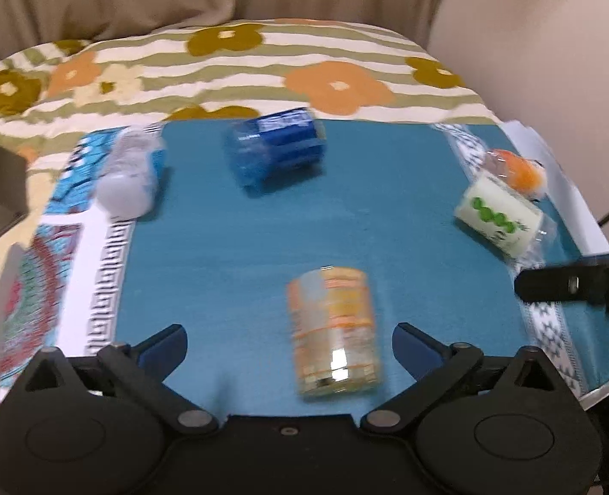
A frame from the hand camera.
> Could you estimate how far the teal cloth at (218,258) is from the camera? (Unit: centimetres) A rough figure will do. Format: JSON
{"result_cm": 28}
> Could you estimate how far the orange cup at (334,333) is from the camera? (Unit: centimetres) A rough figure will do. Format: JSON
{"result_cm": 20}
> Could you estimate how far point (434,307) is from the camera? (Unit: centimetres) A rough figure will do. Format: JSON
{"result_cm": 27}
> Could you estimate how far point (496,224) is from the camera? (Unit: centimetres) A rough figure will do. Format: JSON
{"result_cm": 28}
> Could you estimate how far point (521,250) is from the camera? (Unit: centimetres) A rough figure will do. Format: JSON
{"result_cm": 28}
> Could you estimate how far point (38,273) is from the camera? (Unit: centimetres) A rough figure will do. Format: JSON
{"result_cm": 24}
